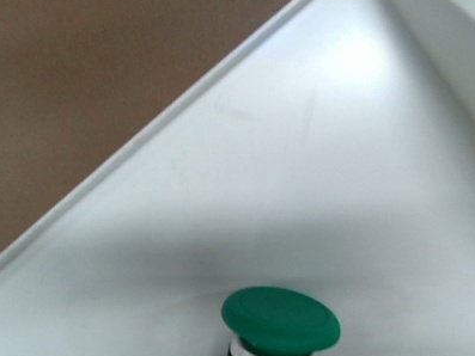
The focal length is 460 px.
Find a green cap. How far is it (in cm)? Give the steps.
Pixel: (281, 324)
Edge pixels: (227, 324), (339, 324)
Apparent span = 339 - 227 = 112 px
Physical span ≈ 4.2 cm
Distance from the camera = focal length × physical span / apparent span = 460 × 4.2 / 112 = 17.2 cm
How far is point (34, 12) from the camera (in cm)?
21.3
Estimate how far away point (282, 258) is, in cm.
20.9
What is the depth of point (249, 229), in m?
0.209
